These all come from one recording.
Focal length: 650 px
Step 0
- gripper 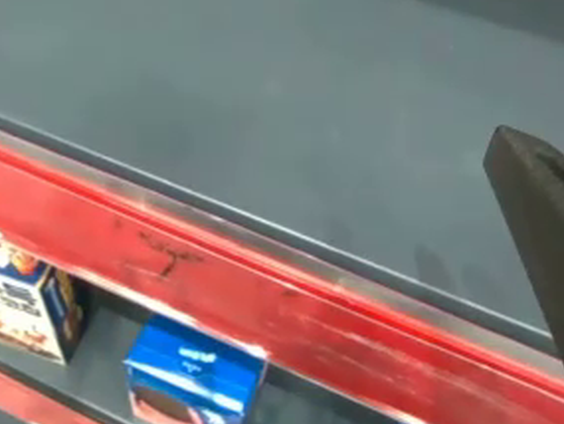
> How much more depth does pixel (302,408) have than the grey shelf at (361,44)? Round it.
25 cm
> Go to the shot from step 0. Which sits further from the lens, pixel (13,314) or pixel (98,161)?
pixel (13,314)
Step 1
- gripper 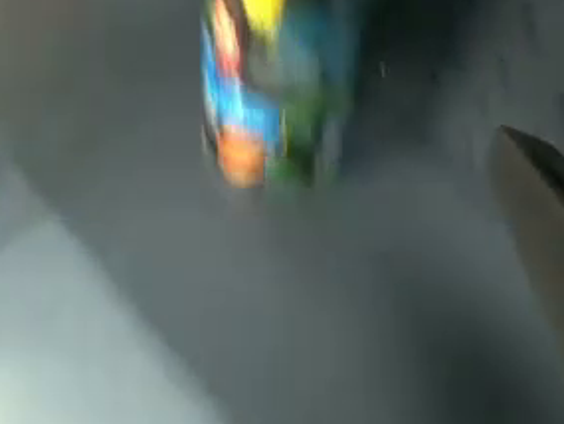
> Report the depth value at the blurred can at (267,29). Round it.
21 cm
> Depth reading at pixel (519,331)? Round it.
30 cm
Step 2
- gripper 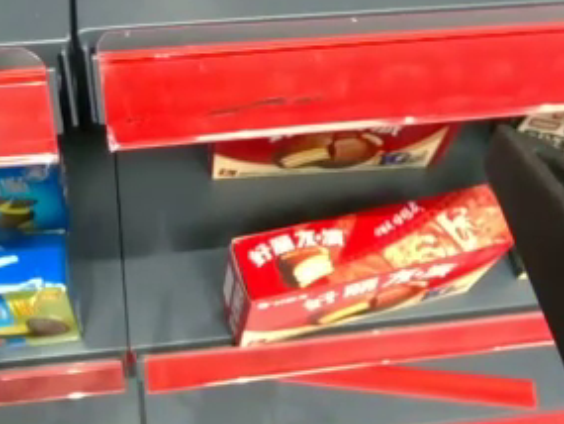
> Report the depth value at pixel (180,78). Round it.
23 cm
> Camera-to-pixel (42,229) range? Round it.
55 cm
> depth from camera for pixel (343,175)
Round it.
63 cm
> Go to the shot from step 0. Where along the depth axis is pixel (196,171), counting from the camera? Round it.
26 cm
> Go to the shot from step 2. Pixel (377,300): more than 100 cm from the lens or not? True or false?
false
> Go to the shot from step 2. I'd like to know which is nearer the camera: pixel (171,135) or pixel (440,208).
pixel (171,135)
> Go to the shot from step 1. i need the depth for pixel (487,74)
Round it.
26 cm
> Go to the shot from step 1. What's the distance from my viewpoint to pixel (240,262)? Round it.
30 cm
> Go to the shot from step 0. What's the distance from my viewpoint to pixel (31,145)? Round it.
26 cm
